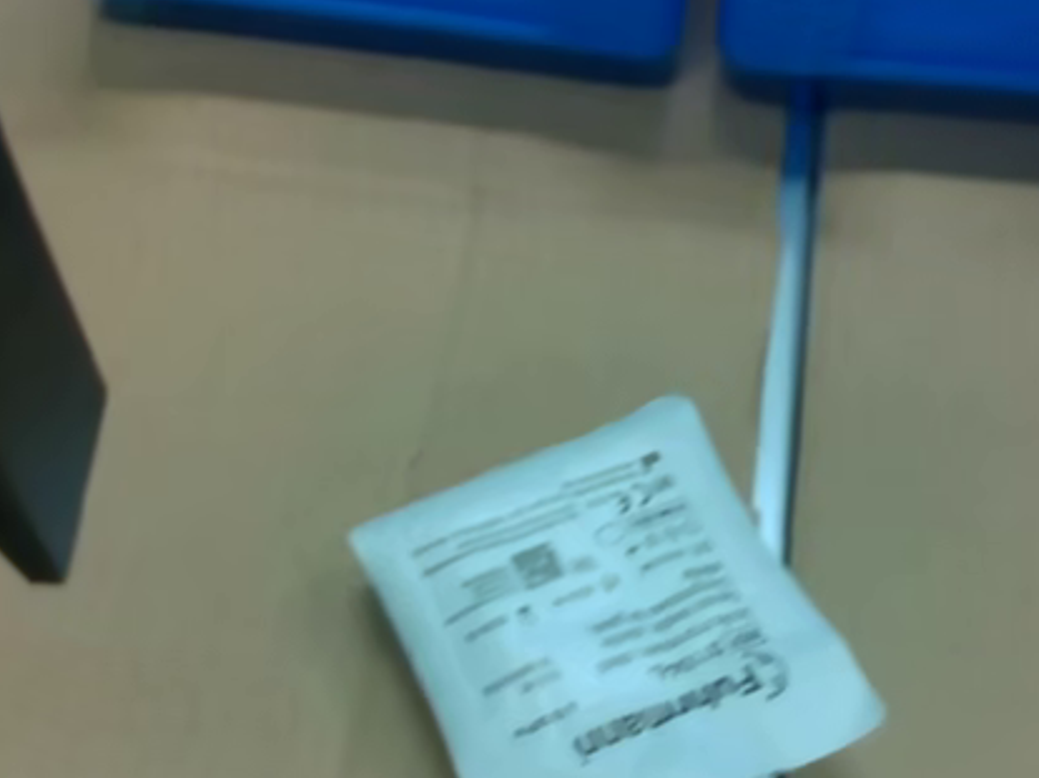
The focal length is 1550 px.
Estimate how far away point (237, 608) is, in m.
0.314
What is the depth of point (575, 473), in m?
0.301
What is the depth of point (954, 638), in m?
0.312
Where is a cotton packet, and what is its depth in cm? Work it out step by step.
Location: (616, 638)
Edge pixels: (434, 715), (773, 557)
Apparent size = sqrt((773 - 434)^2 + (715 - 557)^2) = 374 px
Real size ≈ 7.0 cm
Depth = focal length * real size / apparent size = 1550 * 7.0 / 374 = 29.0 cm
